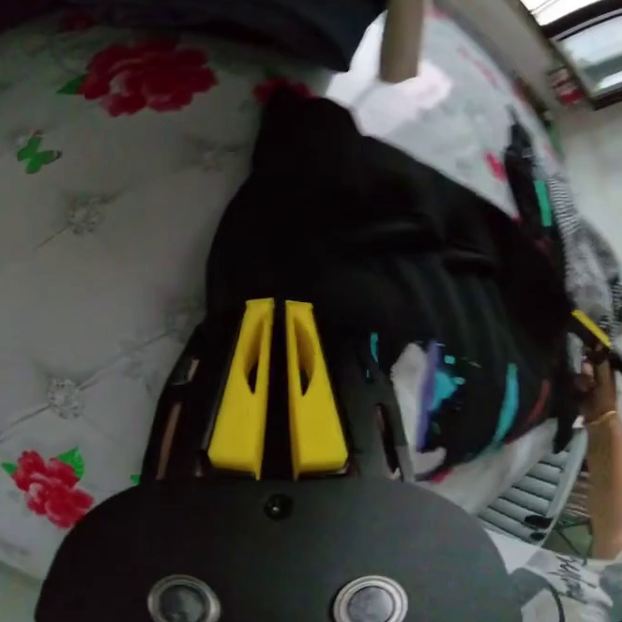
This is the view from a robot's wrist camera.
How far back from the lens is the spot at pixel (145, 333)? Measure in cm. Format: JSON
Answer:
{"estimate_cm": 18.5}
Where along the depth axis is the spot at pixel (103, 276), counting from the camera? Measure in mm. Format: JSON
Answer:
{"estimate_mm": 171}
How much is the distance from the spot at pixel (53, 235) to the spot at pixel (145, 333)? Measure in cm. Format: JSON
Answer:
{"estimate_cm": 12.5}
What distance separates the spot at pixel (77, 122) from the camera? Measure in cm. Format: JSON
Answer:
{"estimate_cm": 15.2}
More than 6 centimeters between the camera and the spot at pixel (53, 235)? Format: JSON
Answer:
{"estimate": true}
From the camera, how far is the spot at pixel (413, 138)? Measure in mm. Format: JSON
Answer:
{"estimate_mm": 351}
